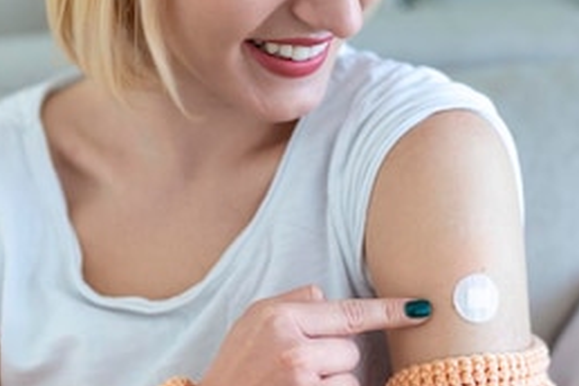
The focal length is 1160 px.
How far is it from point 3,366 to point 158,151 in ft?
0.75

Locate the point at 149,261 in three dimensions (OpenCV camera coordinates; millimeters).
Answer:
(-120, 58, 1006)

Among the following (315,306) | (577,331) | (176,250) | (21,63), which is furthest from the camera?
(21,63)

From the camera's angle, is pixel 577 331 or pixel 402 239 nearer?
pixel 402 239

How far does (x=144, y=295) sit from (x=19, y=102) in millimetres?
236

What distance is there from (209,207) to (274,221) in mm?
69

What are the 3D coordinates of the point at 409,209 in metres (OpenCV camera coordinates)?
(0.09, 0.01, 0.90)

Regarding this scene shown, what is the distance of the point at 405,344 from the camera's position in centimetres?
89

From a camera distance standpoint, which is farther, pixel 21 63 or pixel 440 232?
pixel 21 63

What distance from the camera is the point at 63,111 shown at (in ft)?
3.57

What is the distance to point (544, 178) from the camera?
1.25 m

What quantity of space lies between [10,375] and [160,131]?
0.25m

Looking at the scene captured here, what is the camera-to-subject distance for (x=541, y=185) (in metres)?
1.25

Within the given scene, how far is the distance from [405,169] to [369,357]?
0.18m

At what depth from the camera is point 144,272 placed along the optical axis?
1.00 metres

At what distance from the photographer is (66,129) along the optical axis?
42.4 inches

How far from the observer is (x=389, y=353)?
98 cm

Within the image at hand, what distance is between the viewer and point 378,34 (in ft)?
4.93

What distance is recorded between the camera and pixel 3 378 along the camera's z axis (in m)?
1.03

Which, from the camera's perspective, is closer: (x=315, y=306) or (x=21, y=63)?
(x=315, y=306)

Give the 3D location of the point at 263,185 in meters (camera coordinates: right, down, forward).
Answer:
(-0.02, -0.01, 0.99)

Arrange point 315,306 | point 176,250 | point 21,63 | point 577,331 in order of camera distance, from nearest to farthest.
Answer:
point 315,306 → point 176,250 → point 577,331 → point 21,63

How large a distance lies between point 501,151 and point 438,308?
0.49 ft
